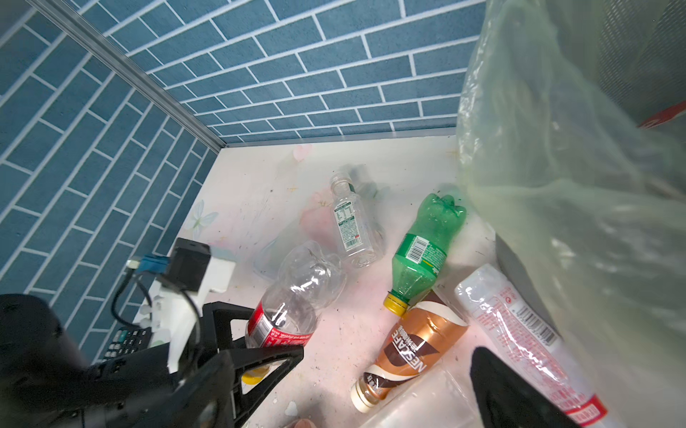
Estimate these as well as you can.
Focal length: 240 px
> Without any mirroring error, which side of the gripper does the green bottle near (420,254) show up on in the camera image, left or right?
right
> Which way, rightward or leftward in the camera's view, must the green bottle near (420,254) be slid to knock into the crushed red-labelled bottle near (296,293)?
leftward
